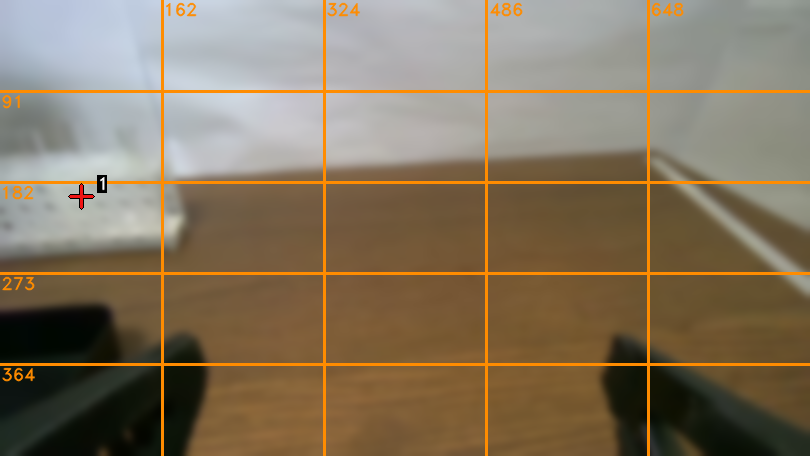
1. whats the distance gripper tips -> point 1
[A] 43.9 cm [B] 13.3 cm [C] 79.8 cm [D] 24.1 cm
A
